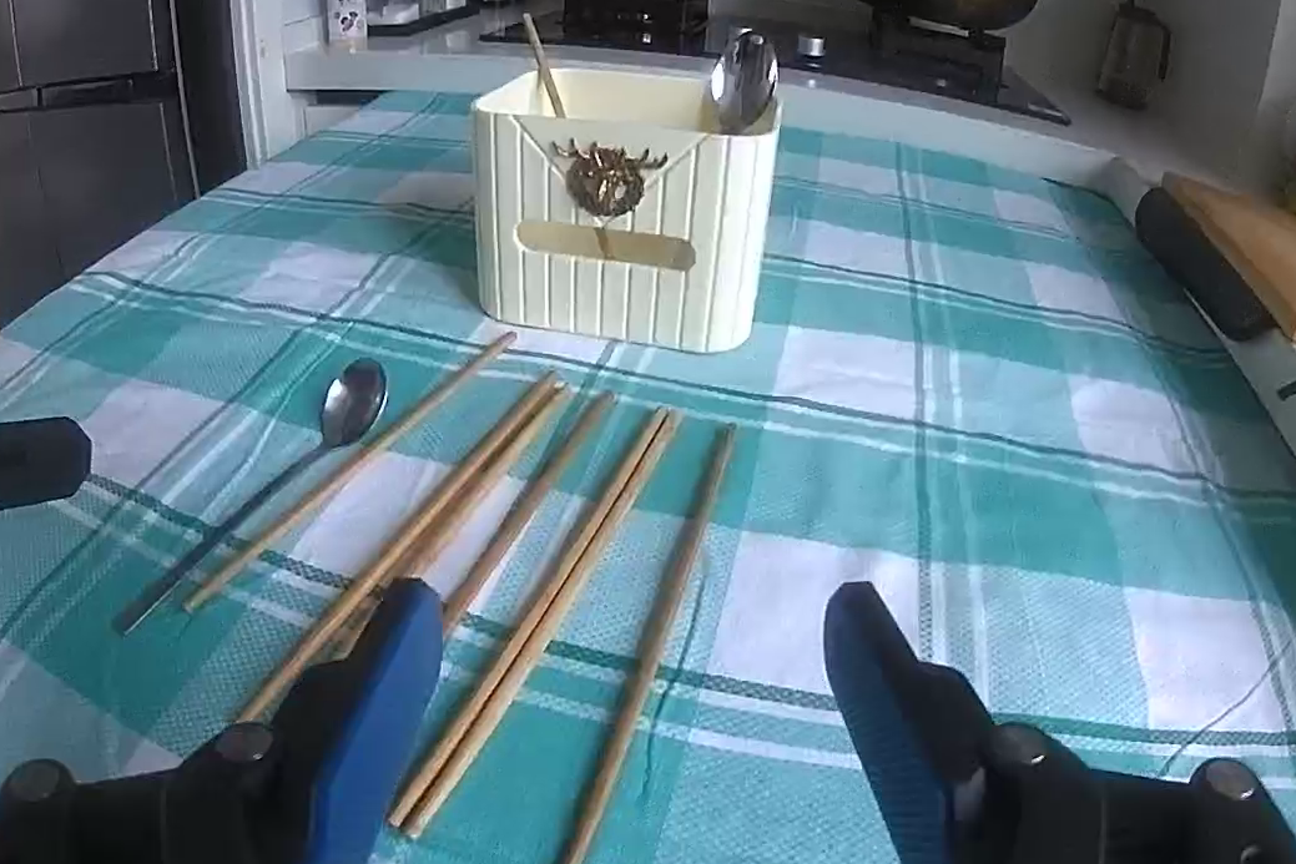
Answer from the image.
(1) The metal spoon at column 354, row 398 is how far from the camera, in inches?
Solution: 14 in
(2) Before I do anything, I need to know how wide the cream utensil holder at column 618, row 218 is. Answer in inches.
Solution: 6 in
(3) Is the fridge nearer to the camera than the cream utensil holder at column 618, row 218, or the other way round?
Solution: the cream utensil holder
